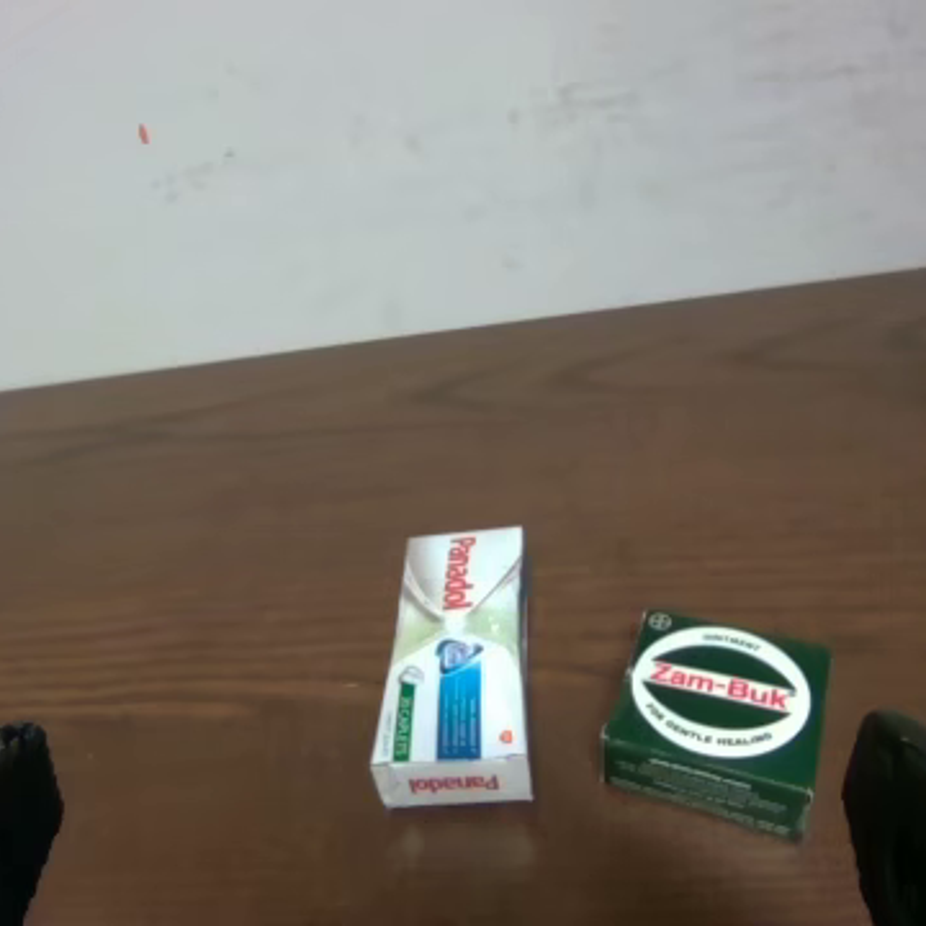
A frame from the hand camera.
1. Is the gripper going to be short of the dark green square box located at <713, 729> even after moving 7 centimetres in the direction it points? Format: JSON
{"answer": true}
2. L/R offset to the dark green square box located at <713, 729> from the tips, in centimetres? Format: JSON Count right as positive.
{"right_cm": 9}
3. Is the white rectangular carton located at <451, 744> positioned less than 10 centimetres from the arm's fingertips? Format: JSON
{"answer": false}
